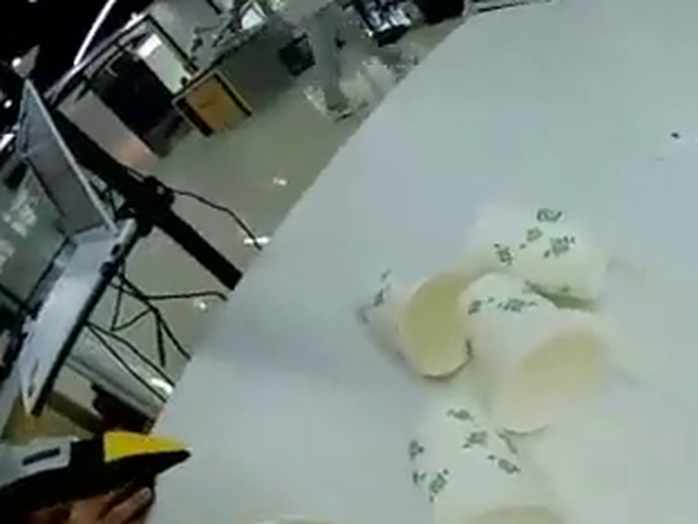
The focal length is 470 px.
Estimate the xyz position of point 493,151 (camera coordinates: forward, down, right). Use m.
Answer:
(0.501, -0.130, 0.154)

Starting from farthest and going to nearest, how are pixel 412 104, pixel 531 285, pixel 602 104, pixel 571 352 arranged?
pixel 412 104 > pixel 602 104 > pixel 531 285 > pixel 571 352

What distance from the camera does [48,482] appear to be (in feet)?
0.656

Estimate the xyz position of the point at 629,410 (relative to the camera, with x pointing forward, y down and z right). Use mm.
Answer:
(229, 80, 164)

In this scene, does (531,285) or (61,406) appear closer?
(531,285)

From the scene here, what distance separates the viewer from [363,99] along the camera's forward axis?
3.216m

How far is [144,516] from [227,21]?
17.124 ft

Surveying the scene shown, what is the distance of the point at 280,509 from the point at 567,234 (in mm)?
290

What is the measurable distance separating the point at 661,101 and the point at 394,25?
422.3 centimetres

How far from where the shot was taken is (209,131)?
5188 millimetres

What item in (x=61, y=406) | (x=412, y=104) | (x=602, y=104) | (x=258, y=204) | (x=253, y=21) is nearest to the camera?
(x=602, y=104)

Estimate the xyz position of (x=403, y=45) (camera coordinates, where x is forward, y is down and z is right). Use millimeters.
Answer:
(3776, -1911, 395)

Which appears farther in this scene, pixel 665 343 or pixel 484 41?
pixel 484 41

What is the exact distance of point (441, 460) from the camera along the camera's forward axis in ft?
0.701

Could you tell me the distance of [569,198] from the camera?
38.3 centimetres

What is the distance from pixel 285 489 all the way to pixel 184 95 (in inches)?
204.07

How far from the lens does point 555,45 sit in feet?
2.106

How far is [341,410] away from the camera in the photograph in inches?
14.08

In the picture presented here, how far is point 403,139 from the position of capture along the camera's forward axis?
2.097ft

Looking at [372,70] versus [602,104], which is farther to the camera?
[372,70]

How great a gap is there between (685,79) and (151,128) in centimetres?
601.4

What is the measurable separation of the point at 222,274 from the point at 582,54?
65.9 centimetres

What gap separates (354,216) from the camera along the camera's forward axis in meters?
0.558
